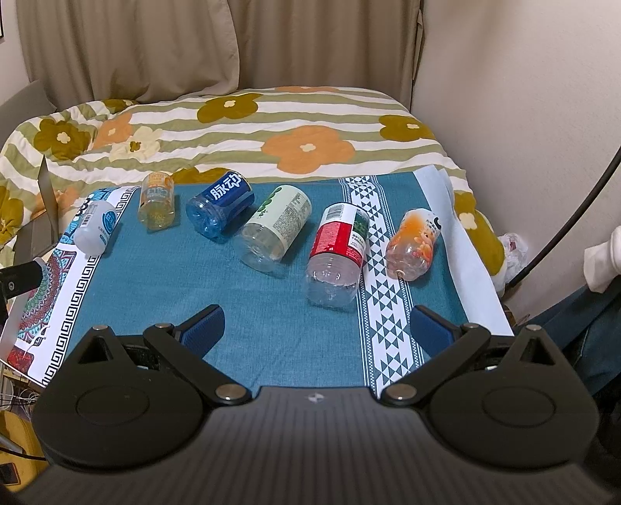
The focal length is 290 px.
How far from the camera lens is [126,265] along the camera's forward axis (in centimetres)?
35.6

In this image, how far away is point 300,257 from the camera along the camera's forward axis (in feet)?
1.232

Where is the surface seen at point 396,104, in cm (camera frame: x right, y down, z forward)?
(35.8, -60.2, 114.1)

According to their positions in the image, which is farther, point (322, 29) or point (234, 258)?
point (322, 29)

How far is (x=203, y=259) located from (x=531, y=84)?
0.903 metres

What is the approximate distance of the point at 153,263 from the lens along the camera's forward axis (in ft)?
1.186

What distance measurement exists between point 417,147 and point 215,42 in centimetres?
97.3

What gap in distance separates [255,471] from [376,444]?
22 mm

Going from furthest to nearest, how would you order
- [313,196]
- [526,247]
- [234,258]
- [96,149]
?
[96,149] → [526,247] → [313,196] → [234,258]

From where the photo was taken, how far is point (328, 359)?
288 millimetres

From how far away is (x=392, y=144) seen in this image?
884mm

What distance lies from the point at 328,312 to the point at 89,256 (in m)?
0.383

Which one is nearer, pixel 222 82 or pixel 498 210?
pixel 498 210

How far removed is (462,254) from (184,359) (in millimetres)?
332

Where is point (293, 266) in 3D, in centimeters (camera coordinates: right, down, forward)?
(-2.7, 3.2, 36.5)

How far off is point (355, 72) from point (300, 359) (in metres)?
1.425

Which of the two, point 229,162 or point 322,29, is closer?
point 229,162

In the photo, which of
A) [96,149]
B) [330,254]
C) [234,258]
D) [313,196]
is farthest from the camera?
[96,149]

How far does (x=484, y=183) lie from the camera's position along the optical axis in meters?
0.872

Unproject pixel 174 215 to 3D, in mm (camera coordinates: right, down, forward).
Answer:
(-210, -39, 397)

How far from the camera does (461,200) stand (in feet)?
2.006

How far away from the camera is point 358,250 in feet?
1.044

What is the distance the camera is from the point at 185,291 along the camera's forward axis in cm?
33.5
